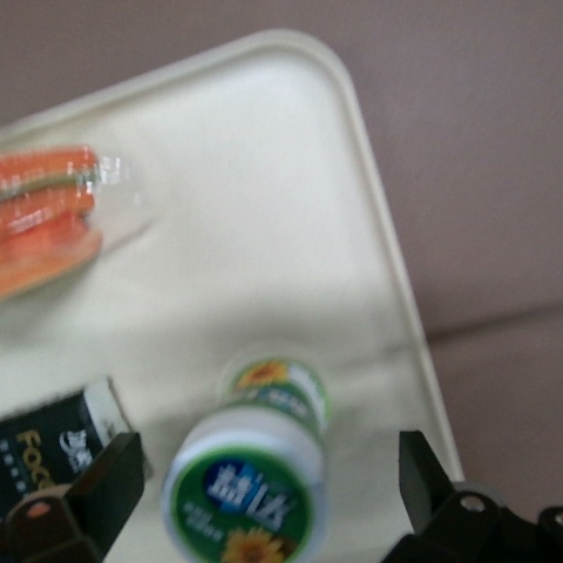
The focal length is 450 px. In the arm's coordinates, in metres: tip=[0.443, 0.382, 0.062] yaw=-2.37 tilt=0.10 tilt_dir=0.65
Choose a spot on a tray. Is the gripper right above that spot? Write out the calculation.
Tray: at (268, 241)
Where the gripper would land: (274, 437)
Error right in the image ≈ -0.012 m
Error up in the image ≈ 0.066 m
Image right, in the arm's axes = (cos(yaw), sin(yaw)) = (cos(-2.37), sin(-2.37)) = (-0.717, -0.697)
Image up, in the arm's axes = (-sin(yaw), cos(yaw)) = (0.697, -0.717)
Move = error right * image right + error up * image up = -0.012 * (-0.717, -0.697) + 0.066 * (0.697, -0.717) = (0.055, -0.039) m
Target = tip + move = (0.443, 0.382) + (0.055, -0.039) = (0.498, 0.343) m
Distance to move = sqrt(0.055^2 + (-0.039)^2) = 0.067 m
Lined up (within 0.02 m)? 0.067 >= 0.02, so no
